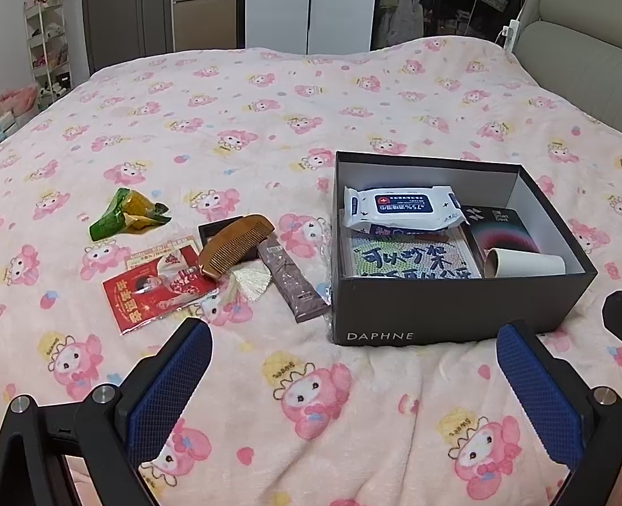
From where this photo was taken, how far away is the point at column 138, row 447 (cm)?
=> 6.5 cm
If I'm looking through this camera, how far away is the point at column 328, row 373 (cm)?
=> 34.0 cm
Checking: how far is the point at column 287, row 341 from my camera right now (cm)?
=> 37.0 cm
I want to know how far the point at column 138, row 447 is from the point at column 249, row 207. I need it in cm.
=> 48.3 cm
3 cm — is the point at column 155, row 442 closer than that to the camera?
=> no
From where this photo was taken, how far away is the point at column 249, row 207 (cm)?
=> 53.1 cm
